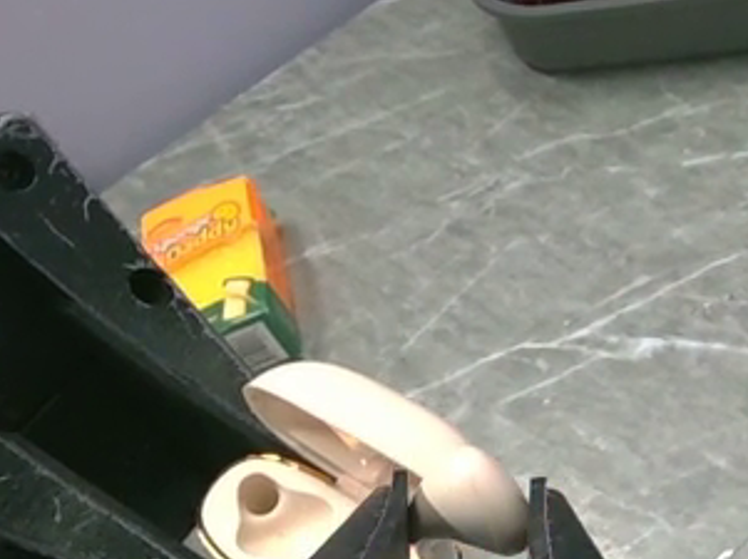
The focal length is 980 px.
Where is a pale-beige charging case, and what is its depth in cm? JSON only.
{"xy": [272, 510], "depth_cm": 18.6}
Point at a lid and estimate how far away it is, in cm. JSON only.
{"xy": [354, 428], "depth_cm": 16.4}
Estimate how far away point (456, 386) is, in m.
0.528
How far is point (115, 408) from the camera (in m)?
0.216
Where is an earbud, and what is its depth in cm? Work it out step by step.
Pixel: (470, 503)
Edges: (465, 543), (480, 450)
Apparent size = sqrt((480 - 465)^2 + (543 - 450)^2) = 94 px
True size: about 1.4 cm
Distance = focal length * true size / apparent size = 980 * 1.4 / 94 = 14.6 cm
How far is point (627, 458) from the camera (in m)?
0.478
